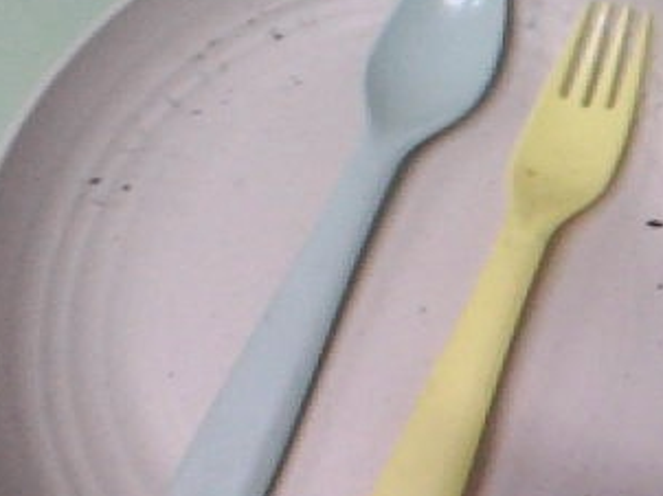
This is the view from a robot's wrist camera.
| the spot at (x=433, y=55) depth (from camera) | 28.0 cm |
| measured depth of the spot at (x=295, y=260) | 26.9 cm |
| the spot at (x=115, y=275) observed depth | 28.5 cm |
